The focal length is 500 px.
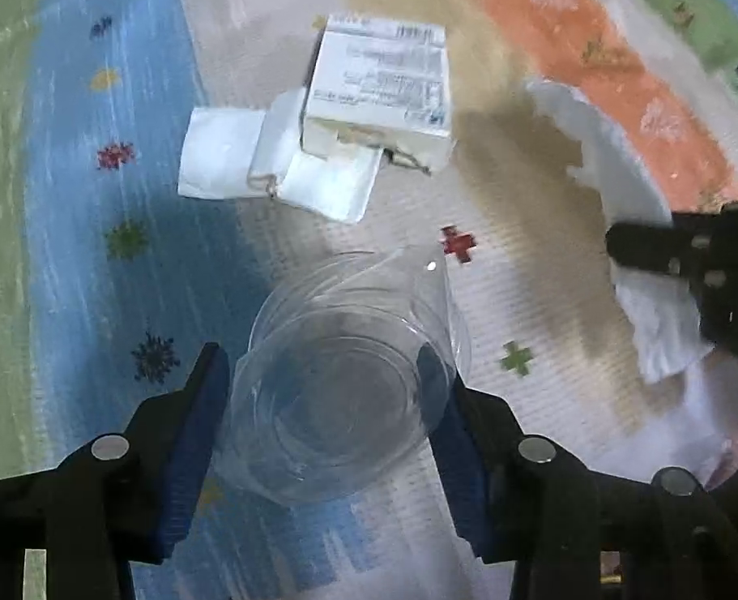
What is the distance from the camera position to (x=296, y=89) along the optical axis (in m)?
0.235

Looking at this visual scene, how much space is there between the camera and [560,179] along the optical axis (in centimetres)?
25.2

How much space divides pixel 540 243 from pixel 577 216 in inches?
1.20

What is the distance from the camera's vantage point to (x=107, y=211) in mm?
222

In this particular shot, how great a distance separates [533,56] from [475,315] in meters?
0.193

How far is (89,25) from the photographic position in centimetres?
27.0

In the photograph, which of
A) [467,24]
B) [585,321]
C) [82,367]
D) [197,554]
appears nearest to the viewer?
[197,554]

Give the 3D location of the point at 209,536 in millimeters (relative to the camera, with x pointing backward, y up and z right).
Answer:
(-177, -97, -61)

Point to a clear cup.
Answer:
[339,397]

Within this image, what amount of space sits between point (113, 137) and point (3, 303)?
0.110 meters

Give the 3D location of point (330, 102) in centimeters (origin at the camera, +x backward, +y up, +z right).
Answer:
(-22.1, 9.2, -1.7)

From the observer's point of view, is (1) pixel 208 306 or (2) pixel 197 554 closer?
(2) pixel 197 554

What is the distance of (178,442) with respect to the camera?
80 mm

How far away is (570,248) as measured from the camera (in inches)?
9.28

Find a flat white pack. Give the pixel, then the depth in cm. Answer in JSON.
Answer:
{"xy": [283, 170], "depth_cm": 22.0}

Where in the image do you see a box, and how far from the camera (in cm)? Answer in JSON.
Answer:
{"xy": [380, 89], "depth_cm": 23.0}

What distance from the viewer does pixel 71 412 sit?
18.7 cm

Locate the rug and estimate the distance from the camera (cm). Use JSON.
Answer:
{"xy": [7, 122], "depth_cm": 23.7}

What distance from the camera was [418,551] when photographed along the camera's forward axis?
18.1 centimetres

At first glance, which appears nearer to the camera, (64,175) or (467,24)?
(64,175)

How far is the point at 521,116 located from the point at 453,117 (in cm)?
4.3
